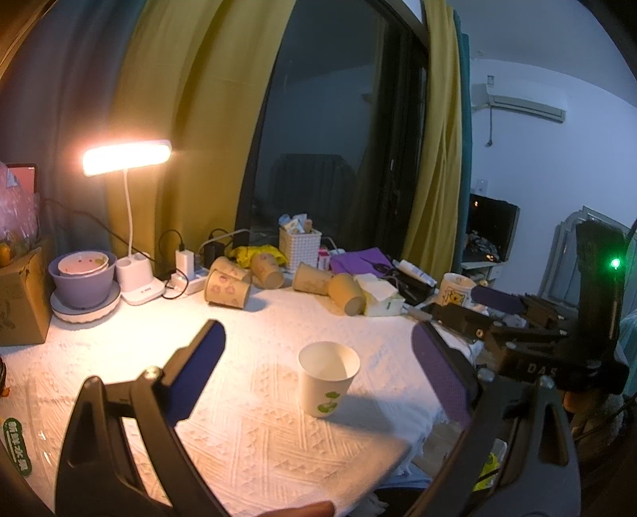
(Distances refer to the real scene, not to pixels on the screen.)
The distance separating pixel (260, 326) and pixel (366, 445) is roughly 28.5 cm.
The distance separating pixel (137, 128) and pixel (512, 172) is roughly 235.6 cm.
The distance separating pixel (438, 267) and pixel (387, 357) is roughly 96.8 cm.
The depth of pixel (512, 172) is 147.1 cm.
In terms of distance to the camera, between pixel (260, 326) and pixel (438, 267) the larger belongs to pixel (438, 267).
